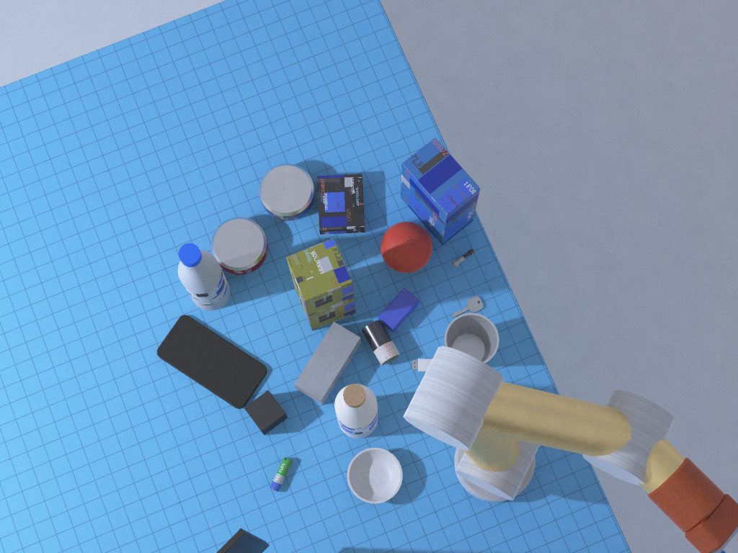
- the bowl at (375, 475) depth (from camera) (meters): 1.99
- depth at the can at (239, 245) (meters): 2.04
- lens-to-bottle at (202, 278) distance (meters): 1.90
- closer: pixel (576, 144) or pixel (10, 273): pixel (10, 273)
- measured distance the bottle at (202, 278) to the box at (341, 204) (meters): 0.28
